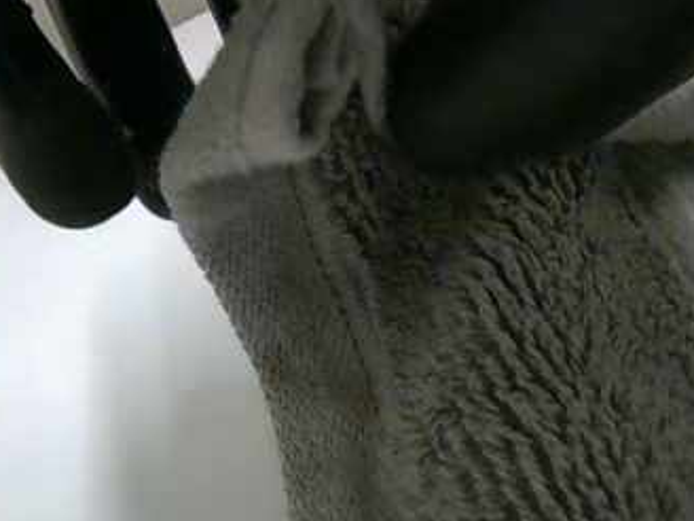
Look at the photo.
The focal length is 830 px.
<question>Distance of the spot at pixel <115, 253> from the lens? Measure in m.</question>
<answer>0.309</answer>
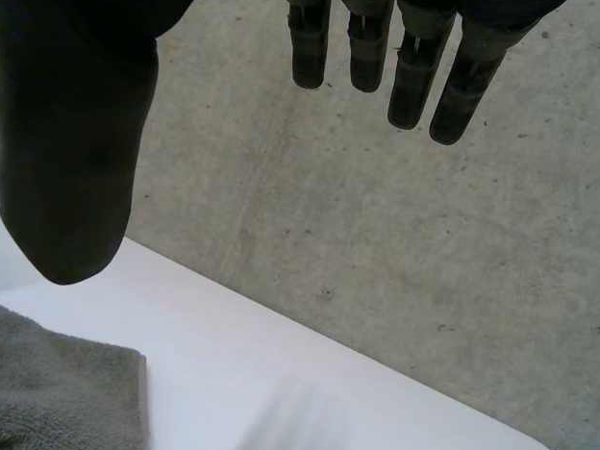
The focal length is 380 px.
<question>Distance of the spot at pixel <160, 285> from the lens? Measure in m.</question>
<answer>0.651</answer>
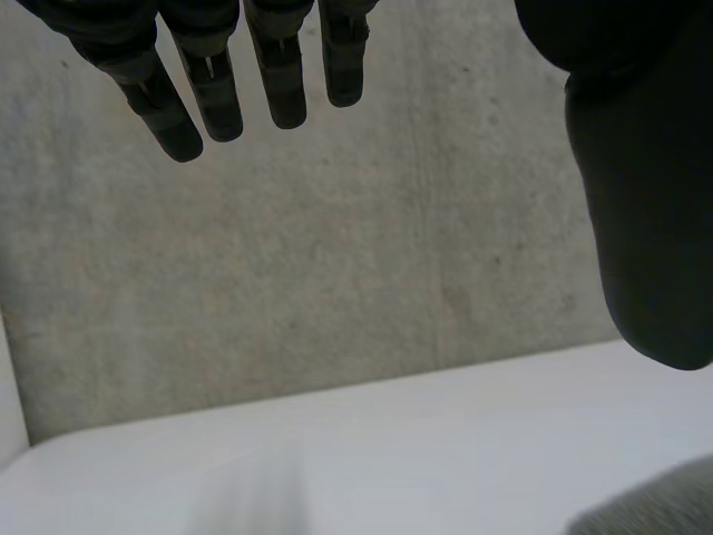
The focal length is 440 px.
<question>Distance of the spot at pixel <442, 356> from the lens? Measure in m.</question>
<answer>0.644</answer>
